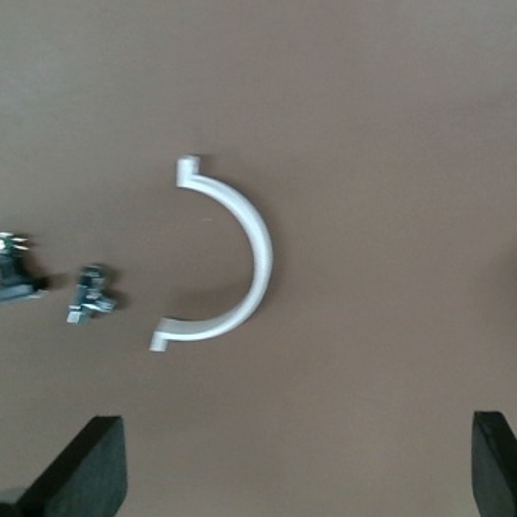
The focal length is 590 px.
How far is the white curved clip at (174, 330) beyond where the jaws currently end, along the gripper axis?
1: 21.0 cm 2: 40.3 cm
2

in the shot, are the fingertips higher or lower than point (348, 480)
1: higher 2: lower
1

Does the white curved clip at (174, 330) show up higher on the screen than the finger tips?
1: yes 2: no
1

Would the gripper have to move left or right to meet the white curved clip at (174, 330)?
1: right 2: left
2

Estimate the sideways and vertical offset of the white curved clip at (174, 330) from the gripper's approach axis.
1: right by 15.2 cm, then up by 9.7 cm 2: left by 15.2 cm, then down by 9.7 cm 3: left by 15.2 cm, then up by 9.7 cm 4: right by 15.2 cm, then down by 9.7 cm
2

